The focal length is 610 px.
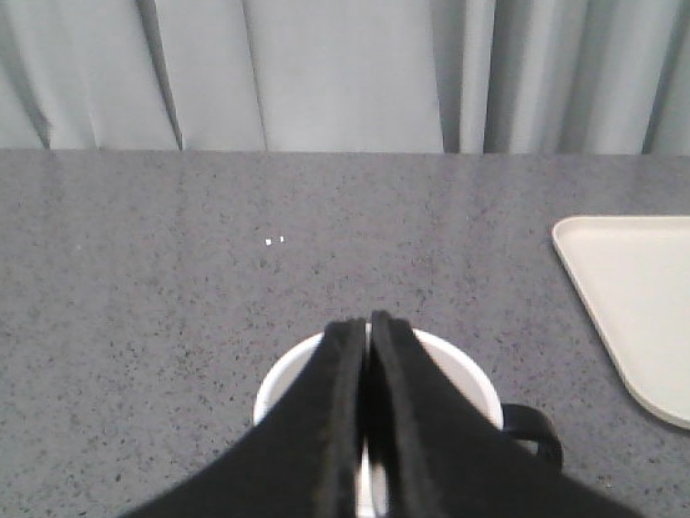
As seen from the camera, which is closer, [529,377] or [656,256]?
[529,377]

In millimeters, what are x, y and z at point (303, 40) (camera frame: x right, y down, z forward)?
(-40, -214, 590)

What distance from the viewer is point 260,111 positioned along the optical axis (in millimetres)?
630

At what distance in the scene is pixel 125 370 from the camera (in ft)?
1.247

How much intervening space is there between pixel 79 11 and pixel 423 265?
0.391 metres

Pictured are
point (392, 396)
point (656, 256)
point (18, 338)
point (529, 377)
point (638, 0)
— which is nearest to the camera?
point (392, 396)

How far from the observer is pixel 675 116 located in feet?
2.134

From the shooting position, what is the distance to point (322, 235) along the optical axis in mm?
505

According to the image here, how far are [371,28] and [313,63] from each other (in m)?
0.068

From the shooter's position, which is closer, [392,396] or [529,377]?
[392,396]

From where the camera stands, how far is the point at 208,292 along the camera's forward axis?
0.442 m

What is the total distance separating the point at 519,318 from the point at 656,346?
85 millimetres

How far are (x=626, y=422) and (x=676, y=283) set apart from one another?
0.151 metres

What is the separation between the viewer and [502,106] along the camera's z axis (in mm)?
648

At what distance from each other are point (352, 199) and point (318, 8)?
0.613 feet

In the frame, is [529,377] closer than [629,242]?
Yes

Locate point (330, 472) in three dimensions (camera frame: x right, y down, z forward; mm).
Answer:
(-2, 23, 68)

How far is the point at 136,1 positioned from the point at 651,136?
0.554m

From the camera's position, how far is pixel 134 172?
599 millimetres

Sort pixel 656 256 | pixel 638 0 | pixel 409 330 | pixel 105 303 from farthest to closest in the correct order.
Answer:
1. pixel 638 0
2. pixel 656 256
3. pixel 105 303
4. pixel 409 330

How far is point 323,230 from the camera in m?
0.512

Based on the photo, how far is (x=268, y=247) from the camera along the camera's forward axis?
0.491 meters

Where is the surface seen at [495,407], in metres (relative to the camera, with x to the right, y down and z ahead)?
(0.059, 0.058, 0.242)
